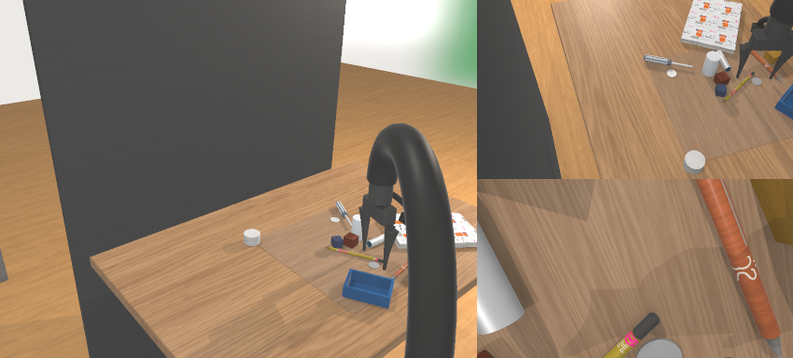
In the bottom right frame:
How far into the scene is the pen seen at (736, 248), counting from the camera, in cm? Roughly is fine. Roughly 8 cm.
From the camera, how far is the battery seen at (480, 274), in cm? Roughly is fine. Roughly 8 cm.
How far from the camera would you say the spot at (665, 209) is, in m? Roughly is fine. Roughly 0.09 m.
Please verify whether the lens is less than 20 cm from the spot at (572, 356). Yes.
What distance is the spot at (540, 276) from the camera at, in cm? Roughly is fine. Roughly 10 cm.
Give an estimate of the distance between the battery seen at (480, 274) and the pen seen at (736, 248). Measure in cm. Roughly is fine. Roughly 10 cm.
